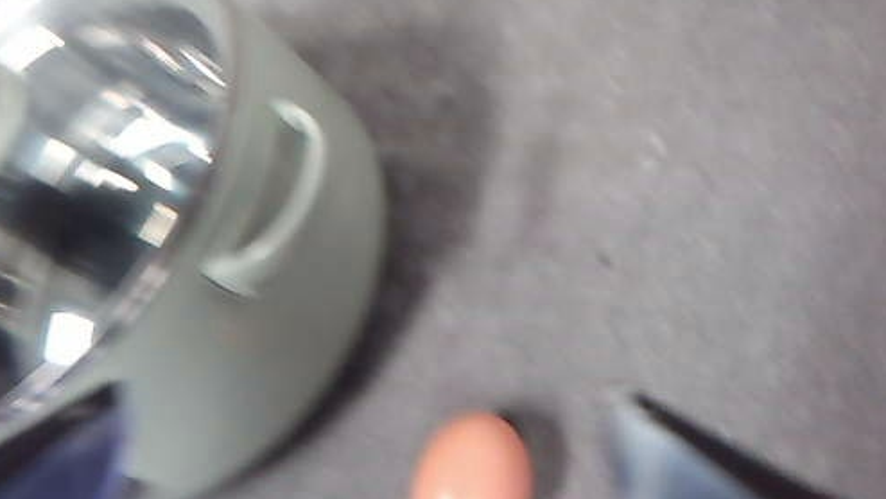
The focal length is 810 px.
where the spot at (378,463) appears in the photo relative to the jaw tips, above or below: Below.
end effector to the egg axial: 12.8 centimeters.
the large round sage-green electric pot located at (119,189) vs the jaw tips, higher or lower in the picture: Higher.
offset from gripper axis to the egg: 3.9 centimeters to the right / 11.6 centimeters down.
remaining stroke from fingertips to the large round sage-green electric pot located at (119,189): 31.3 centimeters.
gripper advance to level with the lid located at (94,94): 30.9 centimeters.
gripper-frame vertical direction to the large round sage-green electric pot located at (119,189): Down.
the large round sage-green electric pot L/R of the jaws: Left.
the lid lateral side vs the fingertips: Left.
